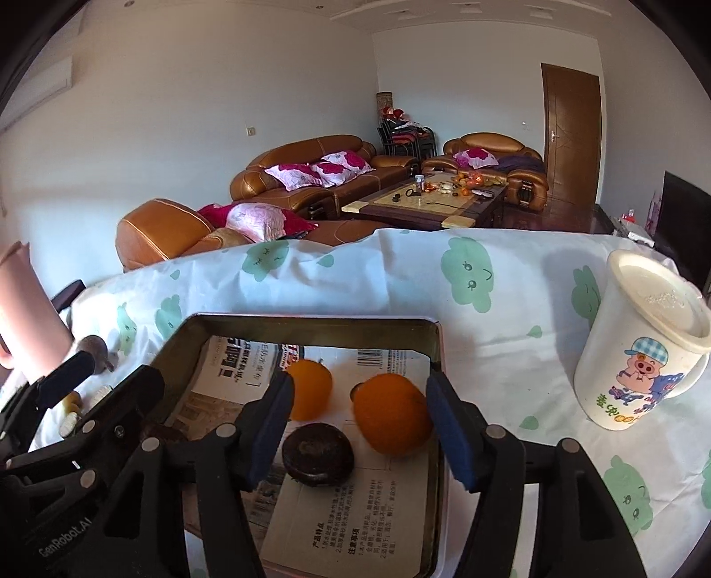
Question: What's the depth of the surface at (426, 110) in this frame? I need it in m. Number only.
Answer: 3.269

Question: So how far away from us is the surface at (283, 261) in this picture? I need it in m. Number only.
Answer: 0.229

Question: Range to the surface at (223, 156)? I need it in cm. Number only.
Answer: 206.8

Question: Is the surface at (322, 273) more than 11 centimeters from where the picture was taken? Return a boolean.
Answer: True

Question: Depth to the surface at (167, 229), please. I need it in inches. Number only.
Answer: 37.0

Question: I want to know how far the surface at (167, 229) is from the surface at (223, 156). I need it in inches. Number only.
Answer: 63.8

